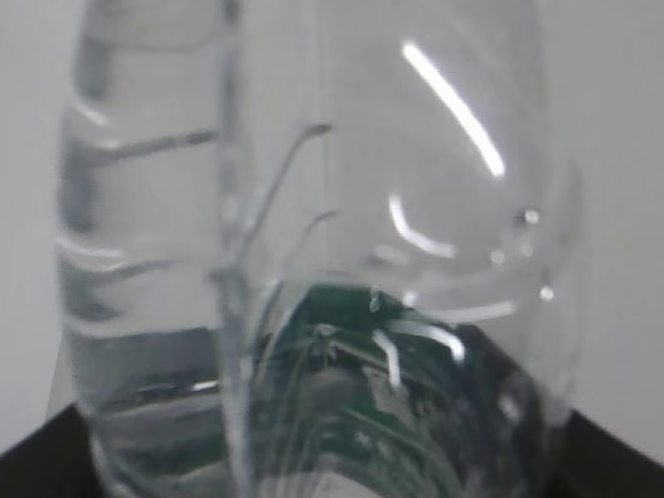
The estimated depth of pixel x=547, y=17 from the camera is 13.2 inches.
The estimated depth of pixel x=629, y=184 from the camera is 13.1 inches.
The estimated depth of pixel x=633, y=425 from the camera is 13.4 inches.
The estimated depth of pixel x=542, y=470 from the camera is 3.0 inches.
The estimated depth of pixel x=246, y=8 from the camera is 13.2 inches.
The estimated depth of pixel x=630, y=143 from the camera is 13.1 inches.
